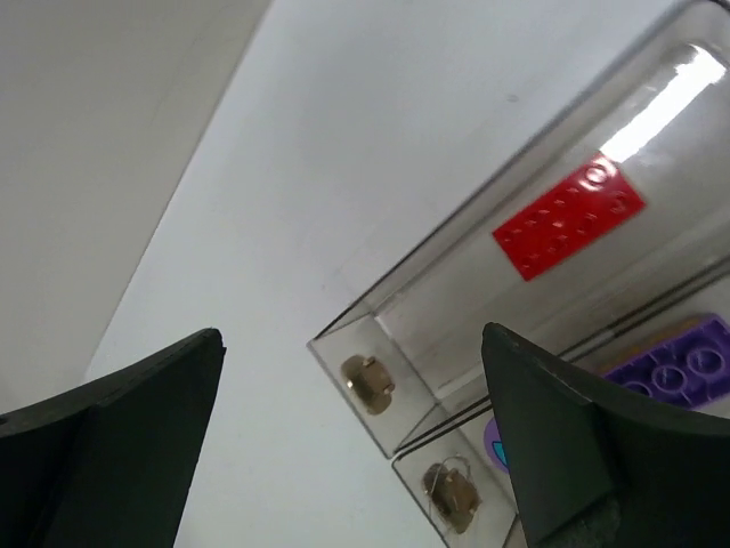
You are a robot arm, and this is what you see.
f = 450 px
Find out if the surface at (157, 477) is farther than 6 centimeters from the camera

Yes.

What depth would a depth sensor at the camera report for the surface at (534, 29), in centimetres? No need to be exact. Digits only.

22

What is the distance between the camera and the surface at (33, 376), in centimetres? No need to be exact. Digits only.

51

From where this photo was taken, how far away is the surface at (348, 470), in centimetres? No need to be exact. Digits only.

36

